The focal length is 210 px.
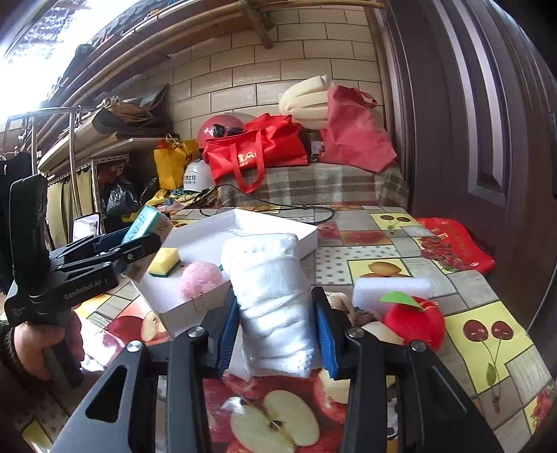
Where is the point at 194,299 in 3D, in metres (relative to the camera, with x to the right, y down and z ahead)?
(-0.087, 0.068, 0.210)

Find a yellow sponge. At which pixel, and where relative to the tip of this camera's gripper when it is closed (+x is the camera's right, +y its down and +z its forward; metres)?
[163, 260], offset (-0.188, 0.004, 0.192)

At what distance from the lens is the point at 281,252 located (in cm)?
10.8

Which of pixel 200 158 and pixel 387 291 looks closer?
pixel 387 291

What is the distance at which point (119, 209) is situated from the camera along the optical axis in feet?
3.01

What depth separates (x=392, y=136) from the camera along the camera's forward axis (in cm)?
74.6

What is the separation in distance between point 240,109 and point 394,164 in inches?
32.49

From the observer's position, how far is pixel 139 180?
3.332 feet

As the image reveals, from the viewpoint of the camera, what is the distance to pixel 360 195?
697 millimetres

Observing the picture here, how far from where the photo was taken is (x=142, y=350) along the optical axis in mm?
61

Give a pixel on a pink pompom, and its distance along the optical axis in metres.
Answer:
(199, 278), 0.248 metres

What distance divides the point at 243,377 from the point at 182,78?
4.782ft

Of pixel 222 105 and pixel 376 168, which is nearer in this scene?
pixel 376 168

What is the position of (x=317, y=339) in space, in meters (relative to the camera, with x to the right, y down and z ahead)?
(0.020, 0.049, 0.092)

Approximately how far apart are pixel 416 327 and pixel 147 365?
188 millimetres

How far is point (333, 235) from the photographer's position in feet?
1.46

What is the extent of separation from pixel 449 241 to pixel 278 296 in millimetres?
704

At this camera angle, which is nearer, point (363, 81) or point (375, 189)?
point (375, 189)

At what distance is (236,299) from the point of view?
0.337 ft

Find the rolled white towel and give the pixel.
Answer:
(271,299)
